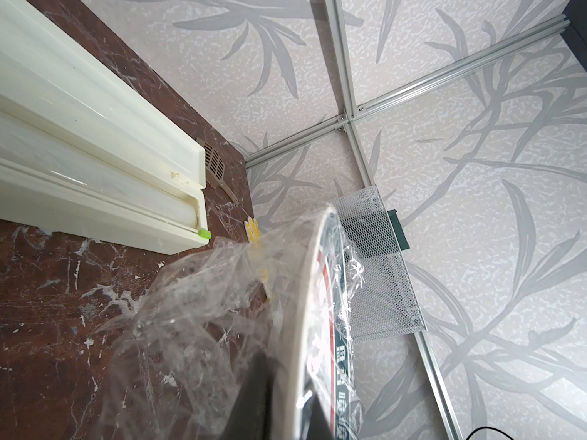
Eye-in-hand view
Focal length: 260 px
**Does point (239, 401) sit beyond the 0.04 m mark from the camera?
1. No
2. Yes**
2

**Tell which is farther away: point (165, 38) or point (573, 135).
1. point (573, 135)
2. point (165, 38)**
1

**How far is point (190, 40) from me, looking through this camera?
1. 1.002 m
2. 0.523 m
3. 0.273 m
4. 1.922 m**
2

**Do you think point (144, 69) or point (493, 143) is closer to the camera?
1. point (144, 69)
2. point (493, 143)**
1

**Distance from point (165, 38) to point (239, 401)?
1. 0.423 m
2. 0.630 m**
2

**For this image, determine the depth of point (22, 123).
1. 0.205 m
2. 0.087 m
3. 0.134 m
4. 0.313 m**
1

